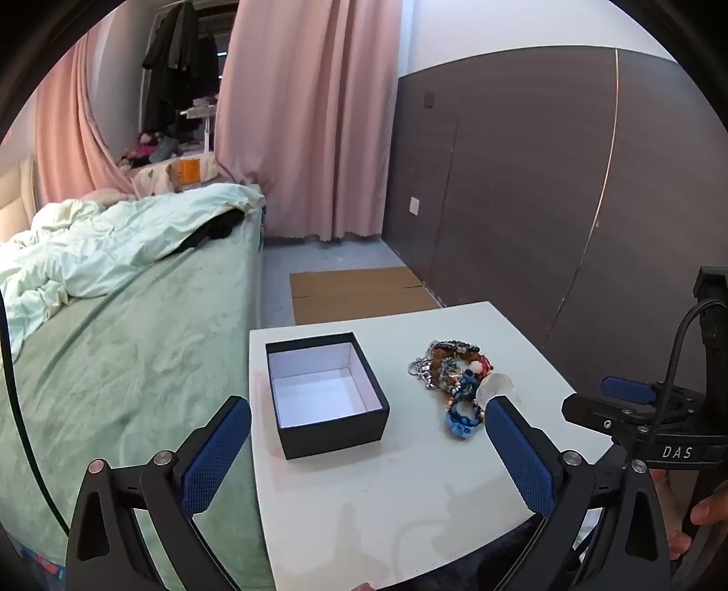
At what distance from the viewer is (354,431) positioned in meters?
0.25

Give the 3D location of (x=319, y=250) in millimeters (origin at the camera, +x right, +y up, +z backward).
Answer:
(-295, 417, -1720)

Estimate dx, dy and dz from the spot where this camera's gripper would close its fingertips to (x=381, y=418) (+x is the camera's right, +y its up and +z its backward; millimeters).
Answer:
(15, -61, -121)

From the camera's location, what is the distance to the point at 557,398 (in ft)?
1.07

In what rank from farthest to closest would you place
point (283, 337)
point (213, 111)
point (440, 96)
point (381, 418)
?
point (213, 111) > point (440, 96) > point (283, 337) > point (381, 418)

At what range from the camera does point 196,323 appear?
402 millimetres

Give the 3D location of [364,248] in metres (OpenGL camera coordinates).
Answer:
(-0.009, 0.439, -1.793)

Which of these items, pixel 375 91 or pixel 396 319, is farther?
pixel 375 91

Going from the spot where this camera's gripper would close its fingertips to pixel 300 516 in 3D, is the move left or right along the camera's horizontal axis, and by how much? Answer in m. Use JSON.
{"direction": "left", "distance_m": 0.058}

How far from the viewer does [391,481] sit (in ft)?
0.78

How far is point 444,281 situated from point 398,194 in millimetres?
684

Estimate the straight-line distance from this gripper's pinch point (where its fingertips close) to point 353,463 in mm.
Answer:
166

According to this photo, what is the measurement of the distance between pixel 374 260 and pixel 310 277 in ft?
1.42

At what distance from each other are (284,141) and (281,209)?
0.42 meters

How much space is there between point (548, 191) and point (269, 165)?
1.41m

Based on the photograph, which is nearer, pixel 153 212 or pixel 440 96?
pixel 153 212

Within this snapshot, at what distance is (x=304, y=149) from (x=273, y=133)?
20.7cm

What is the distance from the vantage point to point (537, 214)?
0.71 metres

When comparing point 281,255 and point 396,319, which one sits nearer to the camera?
point 396,319

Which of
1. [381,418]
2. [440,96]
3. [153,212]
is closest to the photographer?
[381,418]

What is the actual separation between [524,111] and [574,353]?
2.552 ft

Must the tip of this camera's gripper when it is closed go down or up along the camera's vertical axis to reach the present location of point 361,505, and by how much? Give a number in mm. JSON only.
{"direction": "down", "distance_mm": 139}

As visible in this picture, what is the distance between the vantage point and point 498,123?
747mm

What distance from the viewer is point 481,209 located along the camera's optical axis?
953 mm

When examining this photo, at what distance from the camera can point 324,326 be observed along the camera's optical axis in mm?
427

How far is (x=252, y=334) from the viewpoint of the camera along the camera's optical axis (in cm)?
39.5

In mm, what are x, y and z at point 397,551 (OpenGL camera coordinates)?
(27, -203, -178)
